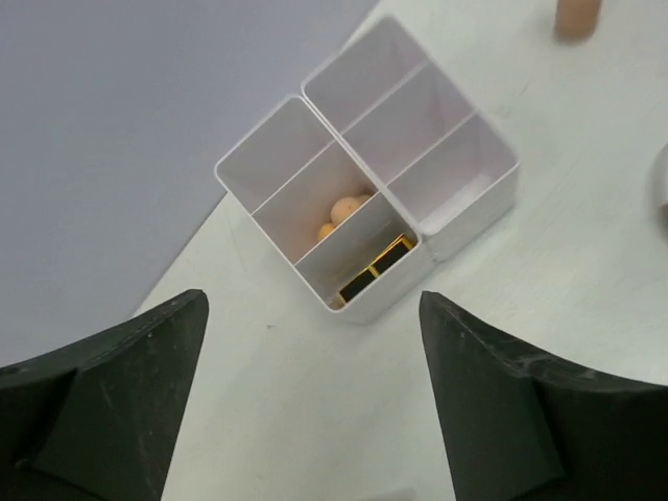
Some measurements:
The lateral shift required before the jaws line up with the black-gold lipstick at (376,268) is five centimetres to the right.
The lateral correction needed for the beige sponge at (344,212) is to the right.
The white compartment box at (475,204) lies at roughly thirty-one centimetres from the camera.
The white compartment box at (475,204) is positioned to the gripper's right.
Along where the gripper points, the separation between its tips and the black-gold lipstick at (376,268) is fourteen centimetres.
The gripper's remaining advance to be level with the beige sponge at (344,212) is seventeen centimetres.
